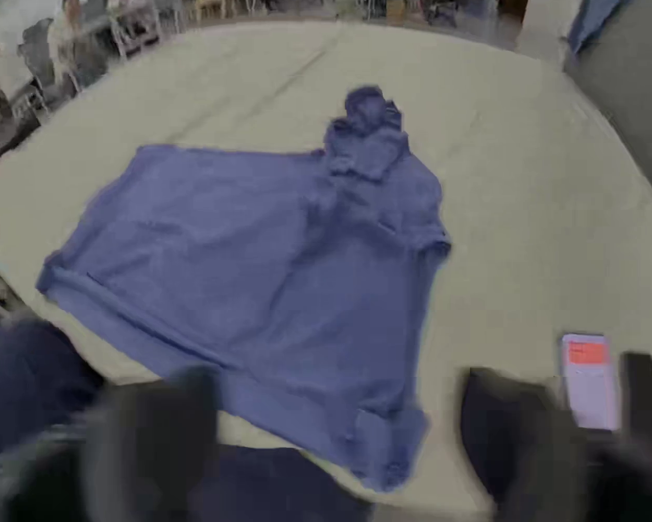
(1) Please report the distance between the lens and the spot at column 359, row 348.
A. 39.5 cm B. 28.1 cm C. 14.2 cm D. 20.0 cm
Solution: B
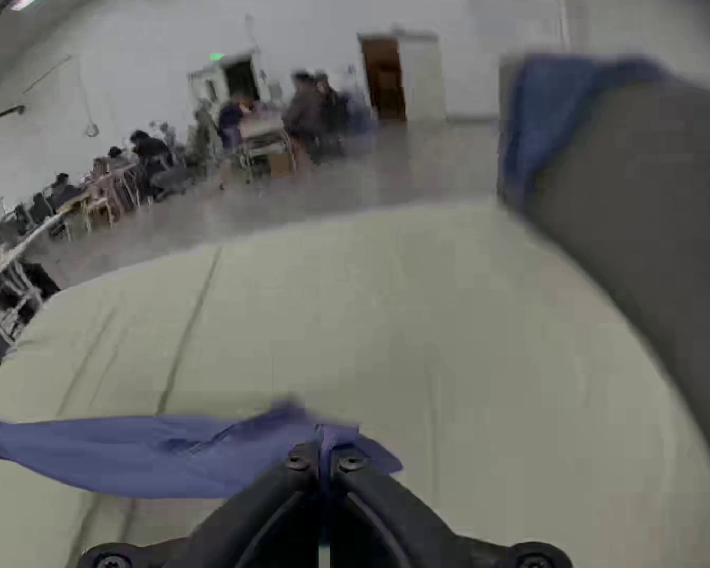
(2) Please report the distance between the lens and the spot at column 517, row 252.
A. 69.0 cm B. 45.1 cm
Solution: A
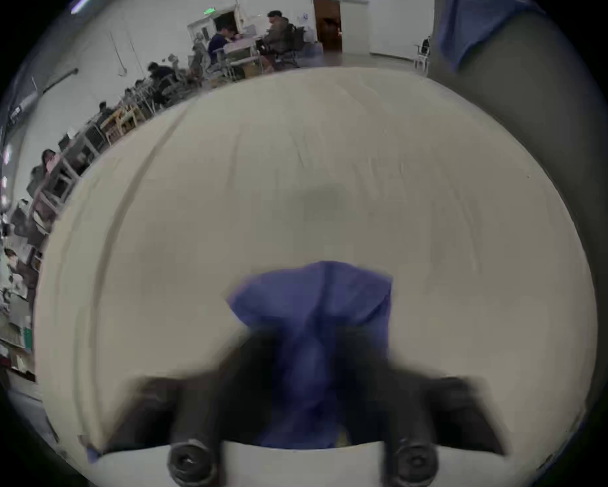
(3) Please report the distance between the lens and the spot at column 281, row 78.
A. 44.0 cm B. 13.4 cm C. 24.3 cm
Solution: A
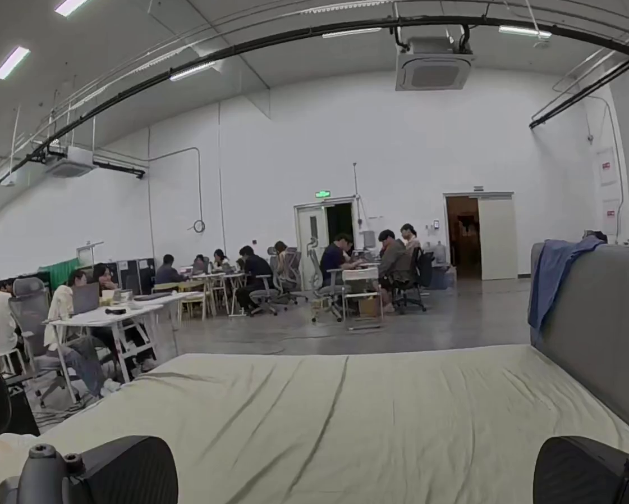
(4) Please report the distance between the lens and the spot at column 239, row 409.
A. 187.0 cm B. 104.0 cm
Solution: B
